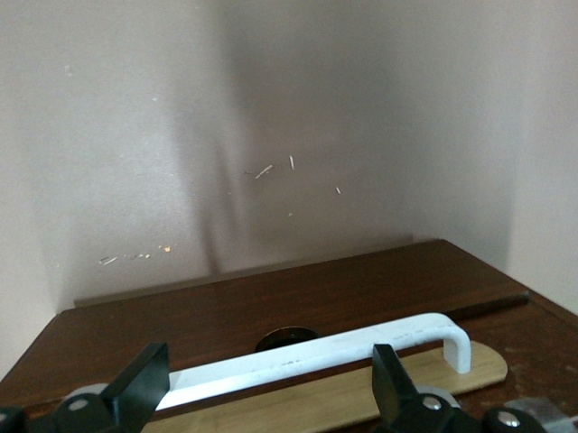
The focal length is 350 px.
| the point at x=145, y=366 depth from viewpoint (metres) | 0.13 |
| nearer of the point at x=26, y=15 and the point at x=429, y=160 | point at x=26, y=15 |
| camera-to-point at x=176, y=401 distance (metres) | 0.14 |
